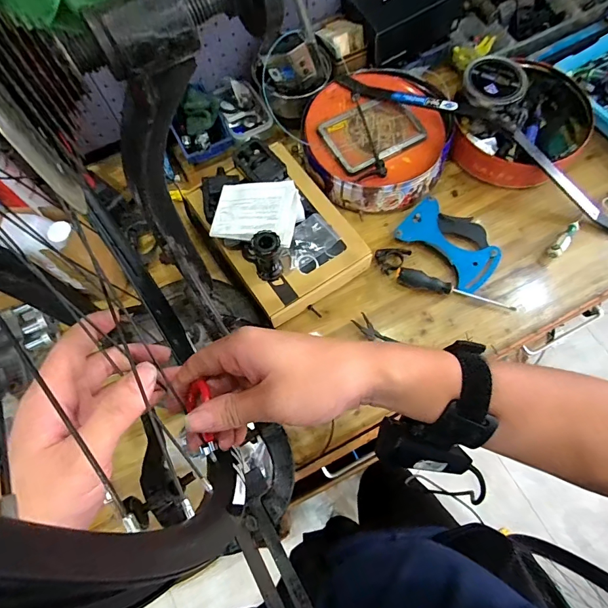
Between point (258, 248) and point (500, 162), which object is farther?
point (500, 162)

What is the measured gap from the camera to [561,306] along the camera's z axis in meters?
0.730

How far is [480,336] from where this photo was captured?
70.9cm

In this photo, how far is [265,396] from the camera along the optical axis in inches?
9.33

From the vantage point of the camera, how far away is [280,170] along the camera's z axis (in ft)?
2.452

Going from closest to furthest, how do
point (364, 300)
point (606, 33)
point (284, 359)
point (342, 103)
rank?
point (284, 359), point (364, 300), point (342, 103), point (606, 33)

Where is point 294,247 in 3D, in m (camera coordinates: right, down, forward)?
(-0.018, -0.100, 0.710)

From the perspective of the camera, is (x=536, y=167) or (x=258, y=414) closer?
(x=258, y=414)

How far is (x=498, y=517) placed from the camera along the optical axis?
1393 mm

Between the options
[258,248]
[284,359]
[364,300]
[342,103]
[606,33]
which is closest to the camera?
[284,359]

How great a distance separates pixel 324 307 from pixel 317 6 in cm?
62.3

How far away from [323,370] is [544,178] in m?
0.754

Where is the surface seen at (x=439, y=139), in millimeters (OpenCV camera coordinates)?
(266, -320, 781)

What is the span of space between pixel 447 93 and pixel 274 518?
2.786 ft

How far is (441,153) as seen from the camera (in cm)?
76.1

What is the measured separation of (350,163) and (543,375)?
58.6cm

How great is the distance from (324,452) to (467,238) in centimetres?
49.6

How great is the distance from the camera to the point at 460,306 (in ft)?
2.378

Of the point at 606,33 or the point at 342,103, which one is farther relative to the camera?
the point at 606,33

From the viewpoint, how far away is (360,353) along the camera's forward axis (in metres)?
0.241

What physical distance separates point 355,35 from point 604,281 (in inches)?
27.67

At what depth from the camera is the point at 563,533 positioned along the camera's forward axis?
4.148ft

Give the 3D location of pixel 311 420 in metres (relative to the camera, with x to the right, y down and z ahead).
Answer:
(0.004, 0.072, 0.233)
